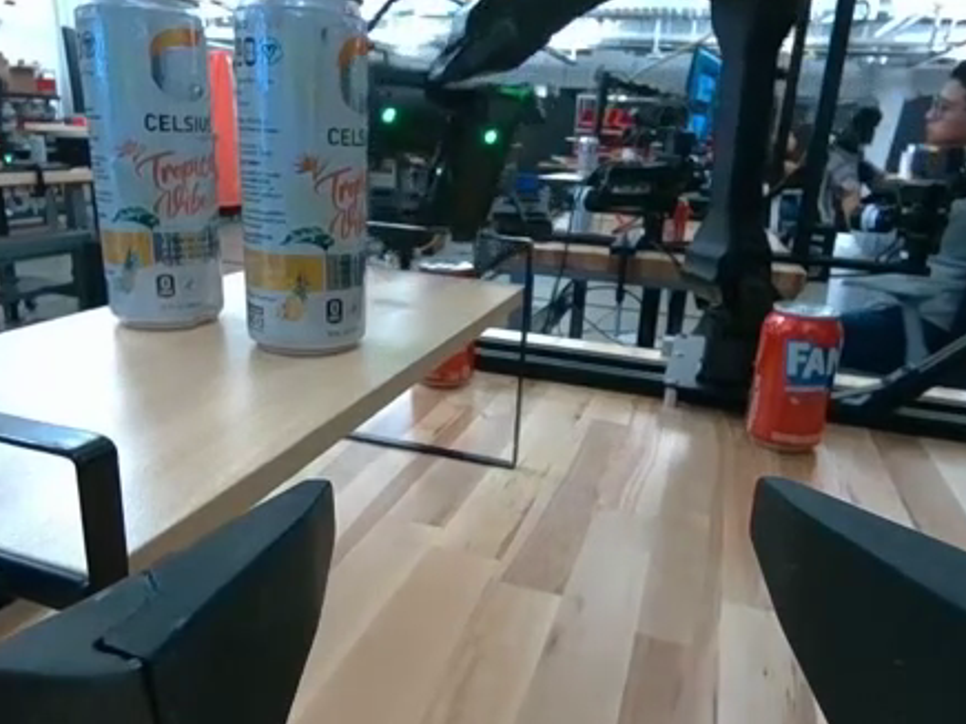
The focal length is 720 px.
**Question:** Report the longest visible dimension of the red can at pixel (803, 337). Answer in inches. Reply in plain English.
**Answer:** The longest measurement of the red can at pixel (803, 337) is around 5.0in.

